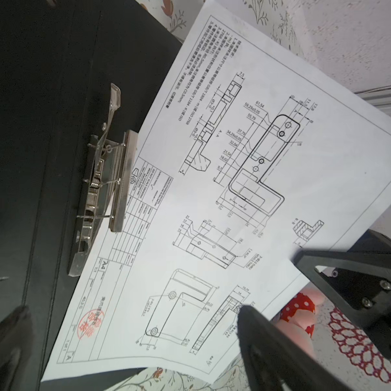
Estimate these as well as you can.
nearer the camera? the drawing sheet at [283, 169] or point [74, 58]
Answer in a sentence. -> Point [74, 58] sits closer.
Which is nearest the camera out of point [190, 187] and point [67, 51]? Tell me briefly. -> Looks like point [67, 51].
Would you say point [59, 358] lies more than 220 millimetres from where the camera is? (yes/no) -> No.
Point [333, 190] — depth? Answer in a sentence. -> Point [333, 190] sits about 226 millimetres away.
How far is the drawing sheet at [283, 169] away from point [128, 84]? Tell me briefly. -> About 147 millimetres.
